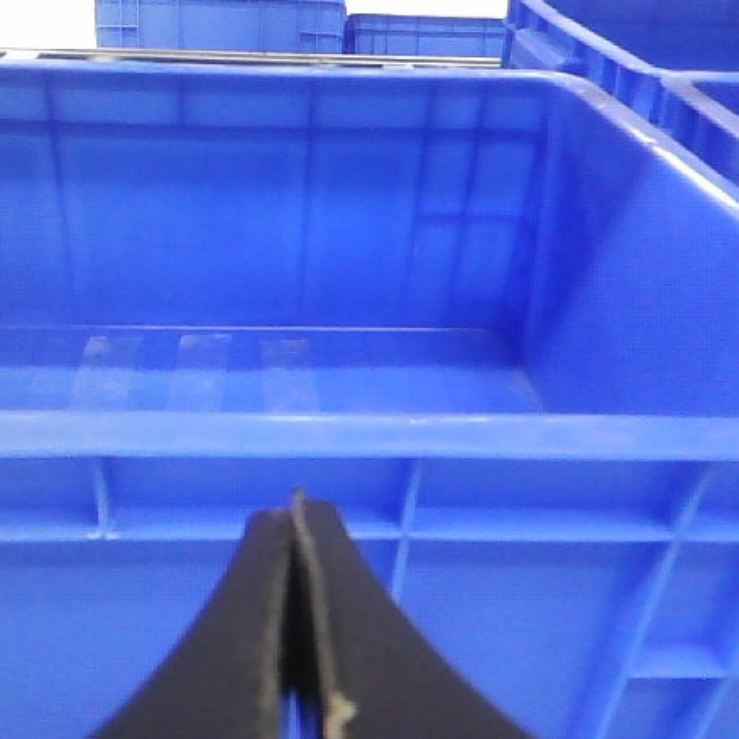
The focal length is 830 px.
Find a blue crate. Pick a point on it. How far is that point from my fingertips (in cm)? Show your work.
Where the fingertips would meet: at (298, 569), depth ≈ 11.7 cm
Blue crate: at (141, 12), depth ≈ 138.5 cm
Ahead = object depth - fingertip depth = 138.5 - 11.7 = 126.8 cm
Right of the fingertips ≈ -22.8 cm
Down from the fingertips ≈ -57.5 cm
Straight-line distance = √(ahead² + right² + down²) = √(126.8² + (-22.8)² + (-57.5)²) = 141.1 cm
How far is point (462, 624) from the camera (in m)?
0.21
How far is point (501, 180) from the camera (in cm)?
47.1
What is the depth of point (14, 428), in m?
0.17
